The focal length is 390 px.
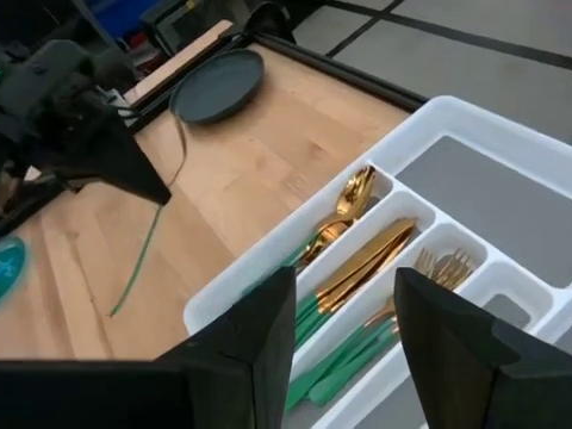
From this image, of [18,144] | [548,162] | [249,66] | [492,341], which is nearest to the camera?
[492,341]

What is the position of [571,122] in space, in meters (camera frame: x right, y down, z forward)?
(1.038, -0.336, 1.328)

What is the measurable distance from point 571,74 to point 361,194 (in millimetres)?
1569

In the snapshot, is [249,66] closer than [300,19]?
Yes

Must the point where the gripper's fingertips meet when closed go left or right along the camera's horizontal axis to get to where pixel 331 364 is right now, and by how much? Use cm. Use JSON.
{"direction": "right", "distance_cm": 2.5}

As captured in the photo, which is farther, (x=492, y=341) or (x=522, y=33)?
(x=522, y=33)

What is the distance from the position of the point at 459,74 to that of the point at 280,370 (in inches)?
75.02

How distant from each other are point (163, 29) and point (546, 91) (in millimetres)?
1924

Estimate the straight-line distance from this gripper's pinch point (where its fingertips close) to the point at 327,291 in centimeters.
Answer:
29.5

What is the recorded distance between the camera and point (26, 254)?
27.13 inches

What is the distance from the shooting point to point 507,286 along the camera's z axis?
1.052 ft

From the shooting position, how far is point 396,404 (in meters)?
0.31

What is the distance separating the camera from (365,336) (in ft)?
1.16

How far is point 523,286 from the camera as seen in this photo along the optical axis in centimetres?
30.9

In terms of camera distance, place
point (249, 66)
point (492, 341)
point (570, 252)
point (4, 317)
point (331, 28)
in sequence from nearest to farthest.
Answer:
1. point (492, 341)
2. point (570, 252)
3. point (4, 317)
4. point (249, 66)
5. point (331, 28)

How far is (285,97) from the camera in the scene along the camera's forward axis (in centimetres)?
64.9

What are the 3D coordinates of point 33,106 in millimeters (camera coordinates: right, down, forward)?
(-143, -61, 228)

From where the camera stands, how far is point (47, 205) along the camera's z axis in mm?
759

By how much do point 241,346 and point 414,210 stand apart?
360 millimetres

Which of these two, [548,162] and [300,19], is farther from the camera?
[300,19]

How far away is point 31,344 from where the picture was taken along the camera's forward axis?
0.55 metres

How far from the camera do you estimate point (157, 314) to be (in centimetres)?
48.8

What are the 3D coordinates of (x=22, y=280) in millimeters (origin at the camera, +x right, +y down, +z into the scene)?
(-427, 108, 648)

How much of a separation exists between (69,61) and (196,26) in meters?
2.31

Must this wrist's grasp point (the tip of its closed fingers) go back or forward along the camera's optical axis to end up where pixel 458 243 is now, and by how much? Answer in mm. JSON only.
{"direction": "forward", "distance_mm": 244}

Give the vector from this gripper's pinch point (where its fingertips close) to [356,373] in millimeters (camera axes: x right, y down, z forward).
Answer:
(48, 126, 239)

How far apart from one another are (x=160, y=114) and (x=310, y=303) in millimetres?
558
